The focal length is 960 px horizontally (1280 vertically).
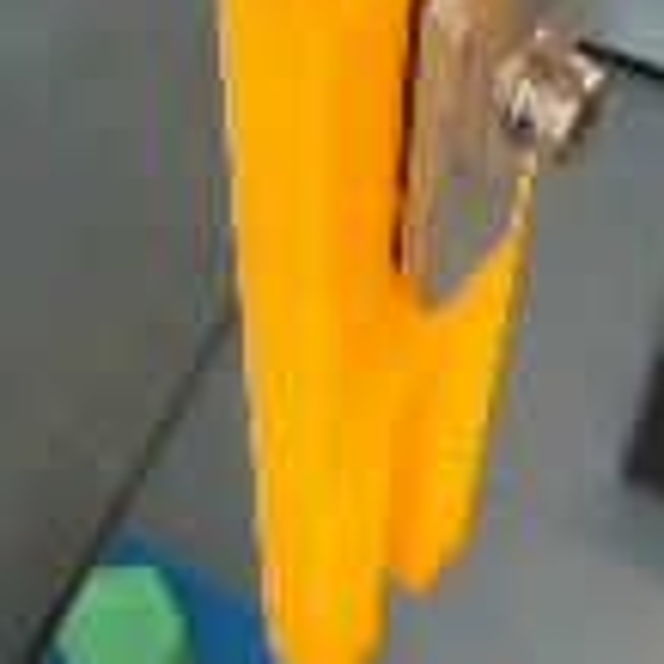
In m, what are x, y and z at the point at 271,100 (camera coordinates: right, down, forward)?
(-0.008, -0.023, 0.127)

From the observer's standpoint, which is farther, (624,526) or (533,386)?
(533,386)

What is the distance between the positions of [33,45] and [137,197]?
0.072m

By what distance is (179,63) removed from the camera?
503mm

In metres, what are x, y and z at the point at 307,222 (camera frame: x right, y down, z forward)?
(-0.003, -0.012, 0.135)

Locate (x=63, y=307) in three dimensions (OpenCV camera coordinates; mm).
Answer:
(-124, -8, 441)

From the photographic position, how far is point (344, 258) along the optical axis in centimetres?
13.9

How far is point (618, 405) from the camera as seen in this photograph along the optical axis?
0.485 m

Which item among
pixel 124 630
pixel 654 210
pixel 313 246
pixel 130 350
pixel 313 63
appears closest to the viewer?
pixel 313 63

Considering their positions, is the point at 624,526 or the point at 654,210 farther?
the point at 654,210

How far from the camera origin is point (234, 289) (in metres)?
0.511

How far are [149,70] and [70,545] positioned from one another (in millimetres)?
184

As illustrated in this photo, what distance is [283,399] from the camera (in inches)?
6.59

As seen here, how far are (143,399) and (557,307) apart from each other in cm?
22.3

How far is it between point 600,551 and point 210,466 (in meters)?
0.189

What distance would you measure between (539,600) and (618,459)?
0.244 ft

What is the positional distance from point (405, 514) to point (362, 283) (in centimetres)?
9.0

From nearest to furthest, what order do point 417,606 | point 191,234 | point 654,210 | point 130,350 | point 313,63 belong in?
point 313,63 < point 417,606 < point 130,350 < point 191,234 < point 654,210

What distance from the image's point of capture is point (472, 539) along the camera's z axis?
448mm

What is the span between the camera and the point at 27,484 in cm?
42.0

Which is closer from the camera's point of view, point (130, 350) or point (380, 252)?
point (380, 252)

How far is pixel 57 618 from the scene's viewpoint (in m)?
0.426

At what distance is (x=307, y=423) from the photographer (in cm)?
16.4
